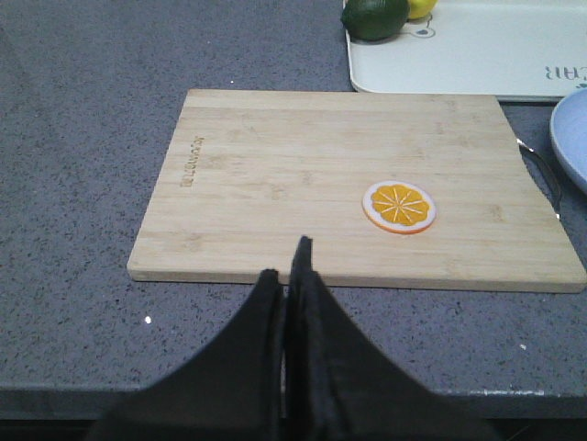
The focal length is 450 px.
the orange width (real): 58 mm.
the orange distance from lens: 363 mm.
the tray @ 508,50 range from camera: 584 mm.
